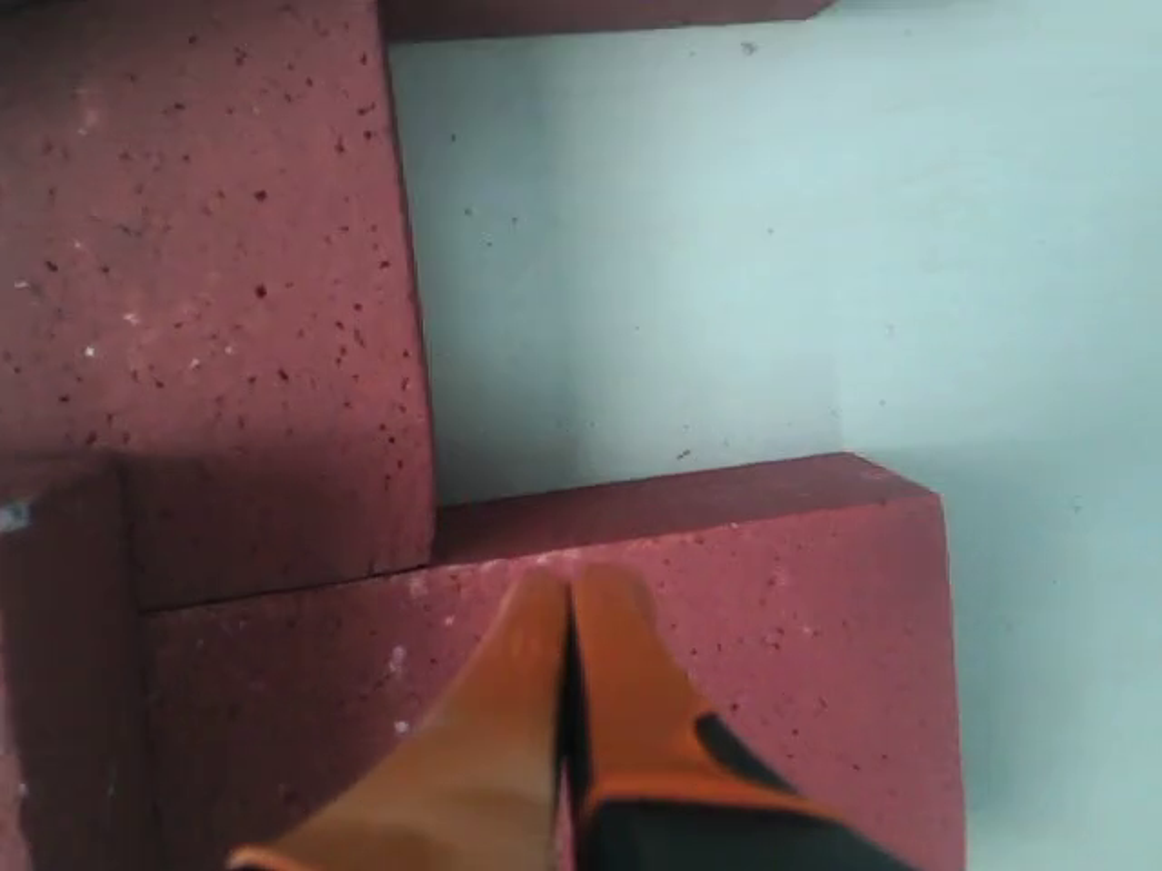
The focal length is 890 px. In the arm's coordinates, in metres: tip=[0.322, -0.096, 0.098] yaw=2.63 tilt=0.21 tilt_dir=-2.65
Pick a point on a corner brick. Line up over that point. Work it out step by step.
Corner brick: pixel (781, 599)
Spot straight below the gripper: (518, 437)
Offset right in the picture: about 0.056 m
Offset up in the picture: about -0.026 m
Picture right, in the arm's axes = (cos(yaw), sin(yaw)) = (cos(2.63), sin(2.63)) = (-0.872, 0.490)
Picture up, in the arm's axes = (-sin(yaw), cos(yaw)) = (-0.490, -0.872)
Move = offset right * picture right + offset up * picture up = 0.056 * (-0.872, 0.490) + (-0.026) * (-0.490, -0.872) = (-0.036, 0.050) m
Target = tip + move = (0.322, -0.096) + (-0.036, 0.050) = (0.286, -0.046) m
Distance to move = sqrt((-0.036)^2 + 0.050^2) = 0.062 m
Lined up already (within 0.02 m)? 0.062 >= 0.02, so no
